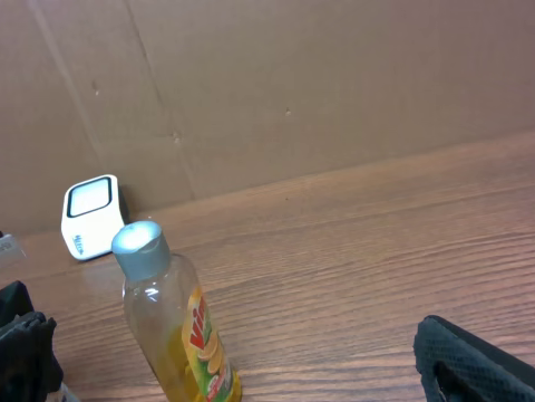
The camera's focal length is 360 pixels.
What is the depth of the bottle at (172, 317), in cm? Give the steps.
True size ≈ 4.8 cm
Edges: (133, 333), (205, 304)
Size in pixels = √((205 - 133)² + (333 - 304)²) = 78 px
Depth = focal length × true size / size in pixels = 360 × 4.8 / 78 = 22.2 cm
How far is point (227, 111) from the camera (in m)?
0.58
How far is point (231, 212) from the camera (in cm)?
57.3
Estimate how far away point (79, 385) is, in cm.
33.5
